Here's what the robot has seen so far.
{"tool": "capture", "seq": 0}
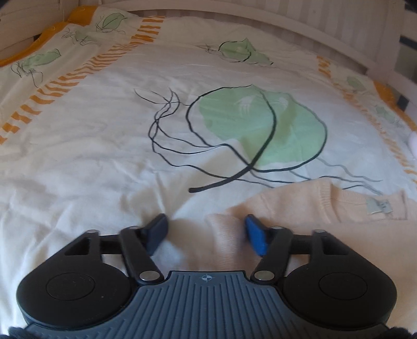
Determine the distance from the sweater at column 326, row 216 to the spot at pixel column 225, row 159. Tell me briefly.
Straight line: 11.8 centimetres.
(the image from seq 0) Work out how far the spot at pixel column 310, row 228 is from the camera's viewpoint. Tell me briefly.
14.4 centimetres, roughly.
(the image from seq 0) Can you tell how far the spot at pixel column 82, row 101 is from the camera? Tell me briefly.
26.8 centimetres.
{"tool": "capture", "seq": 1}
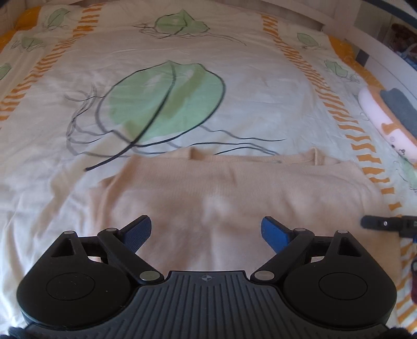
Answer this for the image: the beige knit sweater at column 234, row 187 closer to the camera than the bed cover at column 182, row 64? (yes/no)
Yes
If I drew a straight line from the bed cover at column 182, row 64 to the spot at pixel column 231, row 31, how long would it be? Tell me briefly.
Looks like 41.4 centimetres.
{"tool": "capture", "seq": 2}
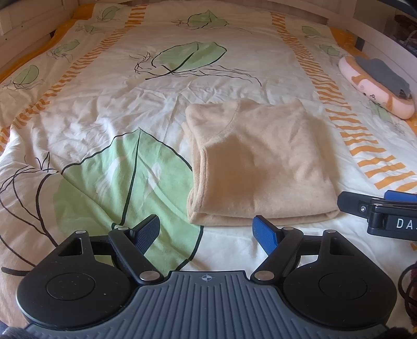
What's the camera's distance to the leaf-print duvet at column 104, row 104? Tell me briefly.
Roughly 37.5 centimetres from the viewpoint.
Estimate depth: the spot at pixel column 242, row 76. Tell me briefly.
The spot at pixel column 242, row 76 sits about 43.7 centimetres away.
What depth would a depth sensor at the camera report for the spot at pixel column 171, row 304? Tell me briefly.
The spot at pixel column 171, row 304 sits about 4.7 centimetres away.
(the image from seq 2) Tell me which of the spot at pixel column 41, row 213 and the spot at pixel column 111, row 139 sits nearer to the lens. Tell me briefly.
The spot at pixel column 41, row 213, I think.
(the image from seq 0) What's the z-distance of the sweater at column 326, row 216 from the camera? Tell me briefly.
The sweater at column 326, row 216 sits about 15.5 centimetres away.
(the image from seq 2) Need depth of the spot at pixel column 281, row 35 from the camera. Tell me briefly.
Estimated at 76.5 centimetres.
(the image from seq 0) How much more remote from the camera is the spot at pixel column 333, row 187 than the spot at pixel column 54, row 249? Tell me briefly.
The spot at pixel column 333, row 187 is 7.7 centimetres farther back.
